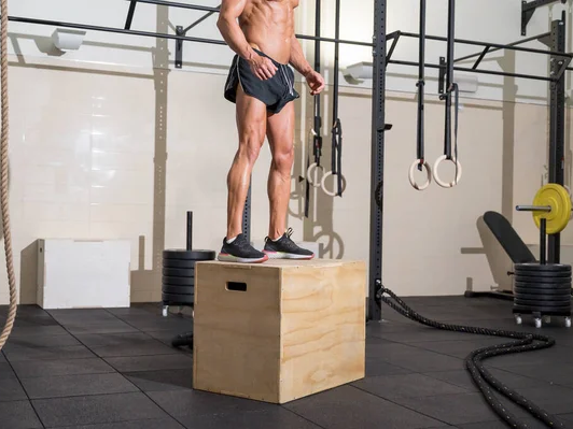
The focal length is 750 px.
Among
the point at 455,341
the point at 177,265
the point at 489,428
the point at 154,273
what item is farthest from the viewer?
the point at 154,273

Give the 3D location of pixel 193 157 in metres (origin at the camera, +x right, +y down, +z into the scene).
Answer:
(-0.83, -0.51, 6.68)

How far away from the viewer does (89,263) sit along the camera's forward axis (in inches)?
234

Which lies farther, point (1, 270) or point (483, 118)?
point (483, 118)

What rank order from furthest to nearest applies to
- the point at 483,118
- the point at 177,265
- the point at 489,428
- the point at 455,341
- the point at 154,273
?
the point at 483,118
the point at 154,273
the point at 177,265
the point at 455,341
the point at 489,428

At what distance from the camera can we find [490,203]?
7.91m

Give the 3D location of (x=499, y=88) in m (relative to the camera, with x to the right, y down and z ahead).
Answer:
(2.26, -1.34, 8.00)

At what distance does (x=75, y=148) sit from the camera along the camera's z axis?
6288 mm

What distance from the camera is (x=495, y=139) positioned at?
793 cm

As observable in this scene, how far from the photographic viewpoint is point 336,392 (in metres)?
3.22

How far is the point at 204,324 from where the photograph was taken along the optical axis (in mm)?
3256

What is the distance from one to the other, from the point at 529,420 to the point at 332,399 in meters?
0.78

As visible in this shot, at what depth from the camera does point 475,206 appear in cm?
784

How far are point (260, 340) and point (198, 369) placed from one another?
354mm

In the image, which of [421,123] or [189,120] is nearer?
[421,123]

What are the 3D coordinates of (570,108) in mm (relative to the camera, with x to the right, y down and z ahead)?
(3123, -1174, 8287)

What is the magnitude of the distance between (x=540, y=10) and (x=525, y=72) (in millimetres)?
718

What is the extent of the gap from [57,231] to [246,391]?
143 inches

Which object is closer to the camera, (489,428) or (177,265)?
(489,428)

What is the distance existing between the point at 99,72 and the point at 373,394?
4222mm

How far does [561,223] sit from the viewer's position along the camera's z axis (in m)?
5.88

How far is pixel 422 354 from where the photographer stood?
4187mm

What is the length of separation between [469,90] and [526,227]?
1610mm
